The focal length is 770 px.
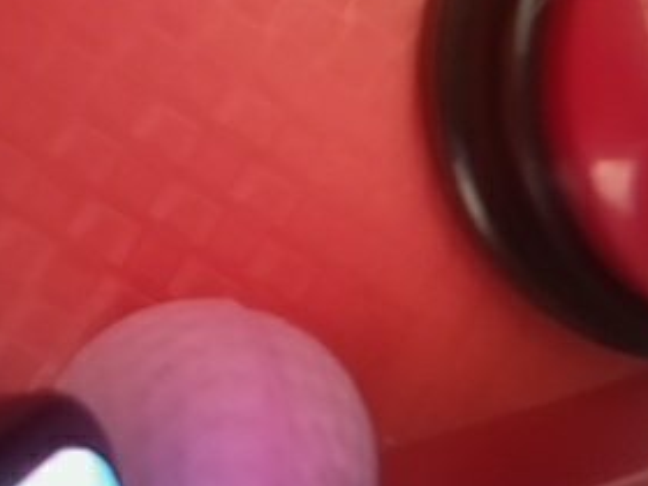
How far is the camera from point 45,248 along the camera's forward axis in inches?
4.37

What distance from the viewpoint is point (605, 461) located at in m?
0.112

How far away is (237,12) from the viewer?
0.109 m

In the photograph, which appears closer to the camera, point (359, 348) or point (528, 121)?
point (528, 121)

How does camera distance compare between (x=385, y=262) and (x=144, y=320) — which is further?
(x=385, y=262)

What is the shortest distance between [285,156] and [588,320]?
4.9 centimetres

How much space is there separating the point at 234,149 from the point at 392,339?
0.037 metres

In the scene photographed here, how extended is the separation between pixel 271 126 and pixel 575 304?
0.163 ft

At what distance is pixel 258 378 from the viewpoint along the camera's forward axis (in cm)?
8.6

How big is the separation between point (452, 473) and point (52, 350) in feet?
0.197

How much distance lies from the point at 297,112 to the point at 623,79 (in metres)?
0.048

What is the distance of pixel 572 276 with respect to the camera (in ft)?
0.323

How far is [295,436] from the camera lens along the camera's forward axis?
0.085m

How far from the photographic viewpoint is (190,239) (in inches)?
4.42

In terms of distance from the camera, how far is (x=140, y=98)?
4.30 inches

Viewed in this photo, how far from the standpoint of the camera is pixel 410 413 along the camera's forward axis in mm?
119

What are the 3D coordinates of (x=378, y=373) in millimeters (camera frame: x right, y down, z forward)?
(8, 20, 118)

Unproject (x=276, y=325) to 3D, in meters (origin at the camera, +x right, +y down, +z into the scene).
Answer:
(-0.006, 0.010, 0.093)

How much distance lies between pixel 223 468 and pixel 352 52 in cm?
6.0

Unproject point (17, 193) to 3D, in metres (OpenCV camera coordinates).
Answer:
(-0.043, -0.007, 0.110)

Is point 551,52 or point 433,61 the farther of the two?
point 433,61
